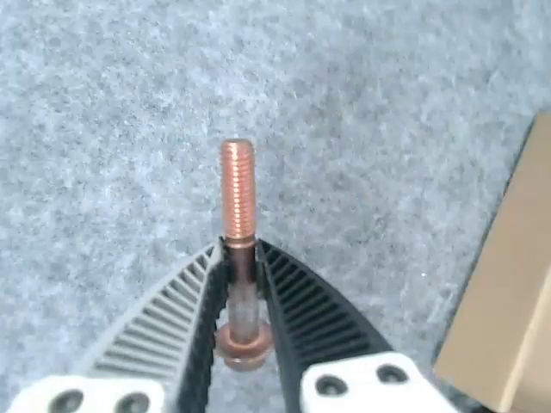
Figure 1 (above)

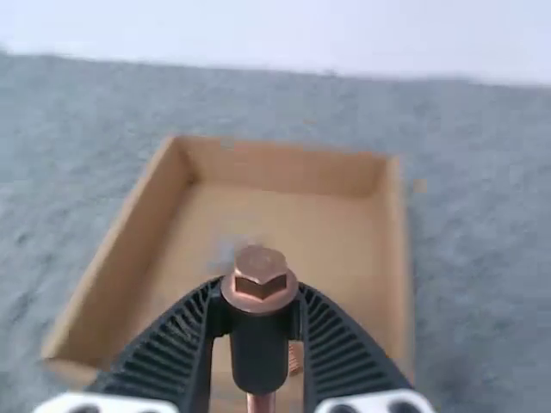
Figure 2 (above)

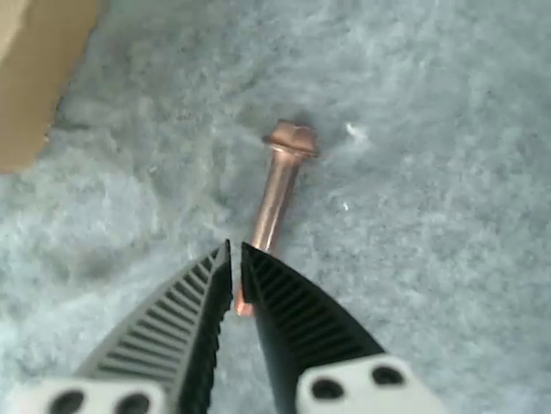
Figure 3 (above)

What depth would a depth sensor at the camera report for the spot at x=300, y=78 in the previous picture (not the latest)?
About 358 mm.
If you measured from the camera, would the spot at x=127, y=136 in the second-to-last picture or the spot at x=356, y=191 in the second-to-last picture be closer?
The spot at x=356, y=191 in the second-to-last picture.
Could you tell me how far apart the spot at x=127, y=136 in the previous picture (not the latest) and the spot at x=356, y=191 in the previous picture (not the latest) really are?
About 189 mm.
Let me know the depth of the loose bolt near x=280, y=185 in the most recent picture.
About 142 mm.
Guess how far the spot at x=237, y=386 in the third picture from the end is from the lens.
About 178 mm.
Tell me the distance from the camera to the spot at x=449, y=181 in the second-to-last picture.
About 278 mm.
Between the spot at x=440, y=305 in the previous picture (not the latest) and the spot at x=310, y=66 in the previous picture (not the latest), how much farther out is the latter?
About 146 mm.
